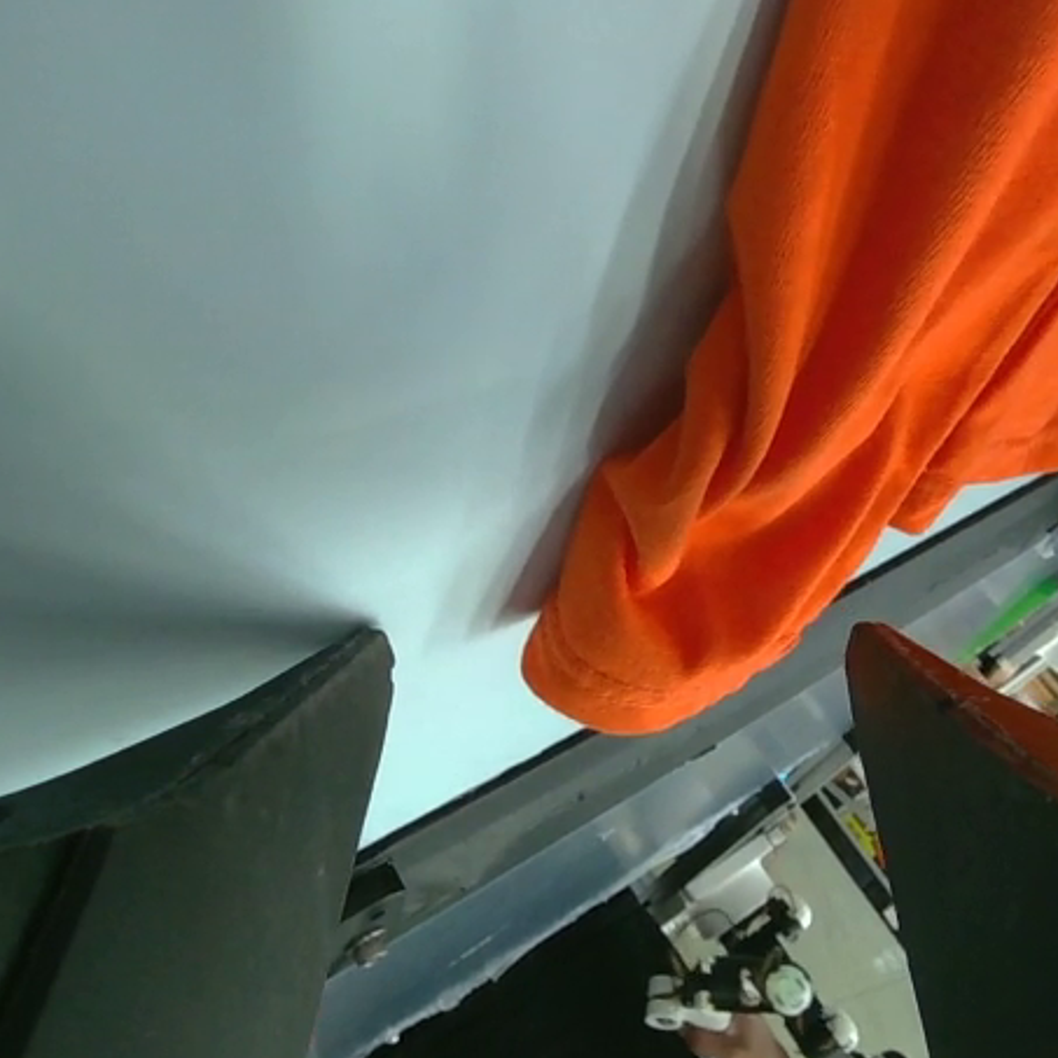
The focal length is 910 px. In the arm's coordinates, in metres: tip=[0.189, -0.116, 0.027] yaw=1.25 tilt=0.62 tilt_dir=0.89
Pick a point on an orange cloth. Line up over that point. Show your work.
Orange cloth: pixel (998, 169)
Going straight down, the gripper lands at: (541, 539)
Gap right in the image ≈ 0.059 m
Gap up in the image ≈ 0.065 m
Image right, in the arm's axes = (cos(yaw), sin(yaw)) = (cos(1.25), sin(1.25)) = (0.315, 0.949)
Image up, in the arm's axes = (-sin(yaw), cos(yaw)) = (-0.949, 0.315)
Move = gap right * image right + gap up * image up = 0.059 * (0.315, 0.949) + 0.065 * (-0.949, 0.315) = (-0.043, 0.076) m
New position = tip + move = (0.189, -0.116) + (-0.043, 0.076) = (0.146, -0.040) m
Length of the move = sqrt((-0.043)^2 + 0.076^2) = 0.087 m
Lined up before moving (within 0.02 m)? 0.087 >= 0.02, so no
